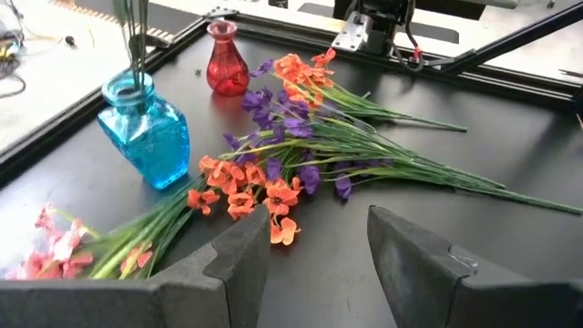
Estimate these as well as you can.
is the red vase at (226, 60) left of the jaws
yes
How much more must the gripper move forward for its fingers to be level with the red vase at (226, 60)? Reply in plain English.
The approach-axis offset between the TCP and the red vase at (226, 60) is 383 millimetres.
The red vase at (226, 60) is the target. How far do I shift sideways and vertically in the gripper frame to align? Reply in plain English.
The sideways and vertical offset from the gripper's axis to the red vase at (226, 60) is 115 millimetres to the left and 54 millimetres up.
